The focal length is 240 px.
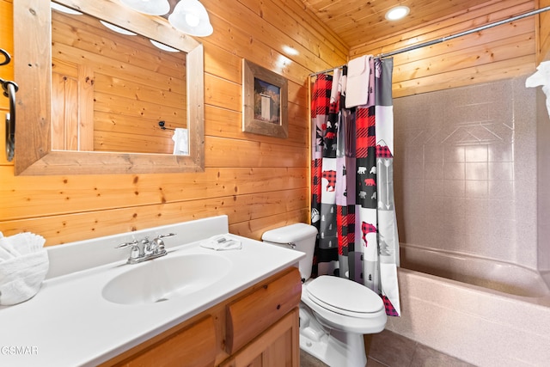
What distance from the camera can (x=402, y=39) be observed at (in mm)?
2391

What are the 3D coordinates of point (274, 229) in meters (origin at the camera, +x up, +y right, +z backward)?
(-0.32, 0.00, -1.71)

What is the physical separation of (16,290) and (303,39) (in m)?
2.20

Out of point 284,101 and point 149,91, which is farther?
point 284,101

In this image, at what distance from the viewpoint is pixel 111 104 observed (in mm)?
979

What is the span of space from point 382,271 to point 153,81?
67.3 inches

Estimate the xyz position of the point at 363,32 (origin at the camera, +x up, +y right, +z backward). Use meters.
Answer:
(1.49, 0.87, -2.39)

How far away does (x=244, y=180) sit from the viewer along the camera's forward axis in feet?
4.91

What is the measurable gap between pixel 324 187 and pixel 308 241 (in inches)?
17.2

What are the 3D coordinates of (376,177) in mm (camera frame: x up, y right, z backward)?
(40, 680, -1619)

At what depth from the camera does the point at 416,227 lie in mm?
2311

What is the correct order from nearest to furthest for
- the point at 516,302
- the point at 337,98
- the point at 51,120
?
the point at 51,120 < the point at 516,302 < the point at 337,98

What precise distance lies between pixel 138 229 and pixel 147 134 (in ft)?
1.37

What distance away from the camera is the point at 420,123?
2.29m

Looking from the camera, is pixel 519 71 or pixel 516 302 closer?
pixel 516 302

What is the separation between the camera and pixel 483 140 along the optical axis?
2027 millimetres

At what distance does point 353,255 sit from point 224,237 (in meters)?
1.03

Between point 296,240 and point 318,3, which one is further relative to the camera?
point 318,3

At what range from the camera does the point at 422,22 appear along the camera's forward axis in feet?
7.36

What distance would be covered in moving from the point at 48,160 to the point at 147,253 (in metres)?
0.47

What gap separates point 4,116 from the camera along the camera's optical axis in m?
0.76

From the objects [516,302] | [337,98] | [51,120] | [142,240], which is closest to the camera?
[51,120]

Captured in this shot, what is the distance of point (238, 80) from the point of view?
1447 millimetres
